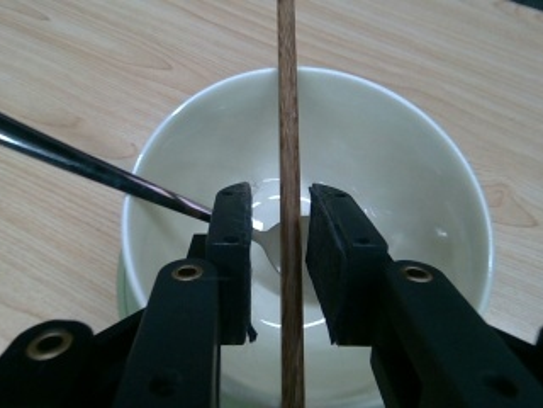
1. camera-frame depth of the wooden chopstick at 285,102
roughly 4.7 inches
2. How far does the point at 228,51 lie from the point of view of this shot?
roughly 9.6 inches
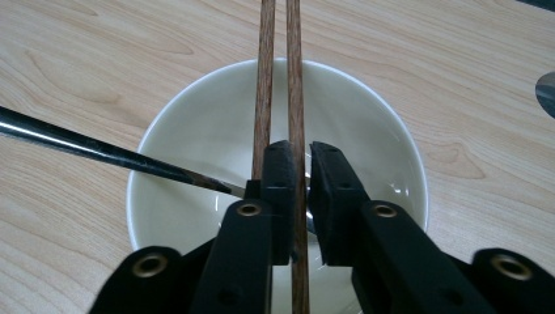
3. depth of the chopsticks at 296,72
roughly 4.7 inches
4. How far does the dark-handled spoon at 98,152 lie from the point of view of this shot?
roughly 4.3 inches
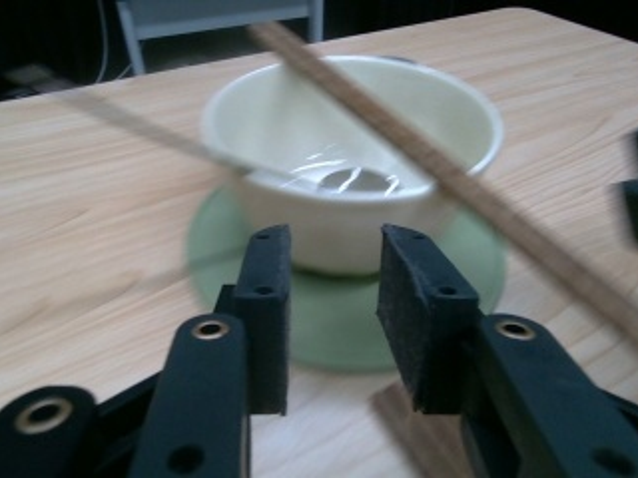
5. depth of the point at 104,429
roughly 2.3 inches
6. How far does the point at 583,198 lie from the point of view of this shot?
roughly 15.4 inches
